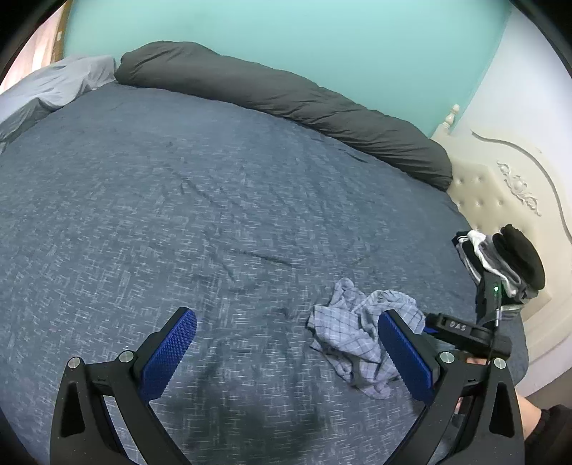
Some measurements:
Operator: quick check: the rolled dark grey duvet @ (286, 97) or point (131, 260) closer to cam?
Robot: point (131, 260)
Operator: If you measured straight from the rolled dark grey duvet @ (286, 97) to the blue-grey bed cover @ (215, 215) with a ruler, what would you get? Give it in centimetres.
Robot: about 66.5 centimetres
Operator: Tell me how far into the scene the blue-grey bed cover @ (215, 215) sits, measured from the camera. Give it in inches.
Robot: about 12.7 inches
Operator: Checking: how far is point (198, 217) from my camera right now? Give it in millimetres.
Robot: about 308 millimetres
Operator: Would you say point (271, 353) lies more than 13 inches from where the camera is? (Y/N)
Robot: N
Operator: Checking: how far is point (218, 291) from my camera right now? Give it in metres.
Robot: about 0.247 metres
